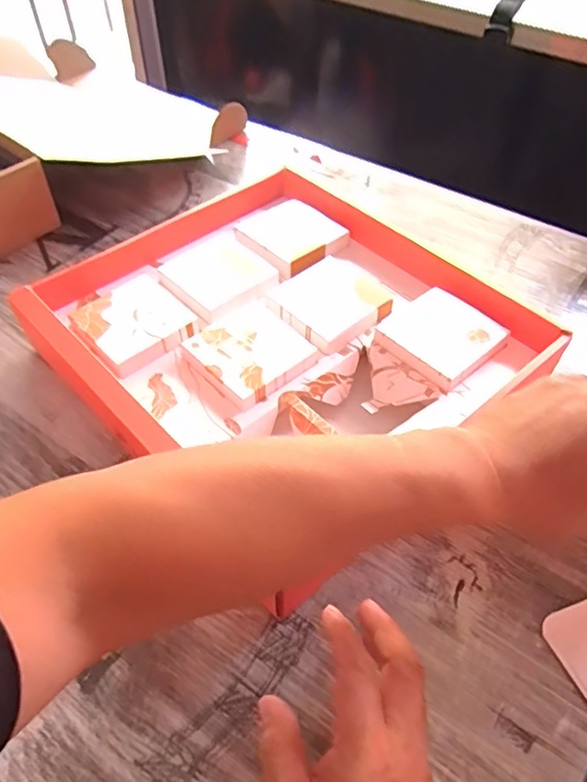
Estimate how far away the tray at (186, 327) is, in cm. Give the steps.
Endpoints: (40, 358), (543, 316)
Real size ≈ 47.2 cm
Size in the image = √((543 - 40)² + (358 - 316)²) = 505 px
Focal length ≈ 570 px
Distance = focal length · real size / size in the image = 570 · 47.2 / 505 = 53.3 cm
